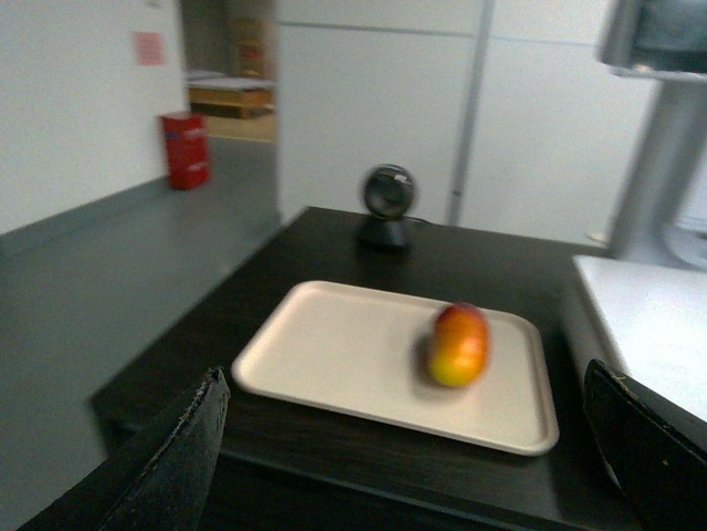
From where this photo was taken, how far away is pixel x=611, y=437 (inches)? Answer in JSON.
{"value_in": 3.5}

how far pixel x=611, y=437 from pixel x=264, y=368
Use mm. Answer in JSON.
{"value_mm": 401}

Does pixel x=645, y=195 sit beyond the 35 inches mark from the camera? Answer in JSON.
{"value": false}

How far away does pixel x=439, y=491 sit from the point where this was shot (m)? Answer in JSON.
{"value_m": 0.344}

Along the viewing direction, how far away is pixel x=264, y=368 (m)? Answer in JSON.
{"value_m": 0.455}

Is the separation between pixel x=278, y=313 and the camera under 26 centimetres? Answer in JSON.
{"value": false}

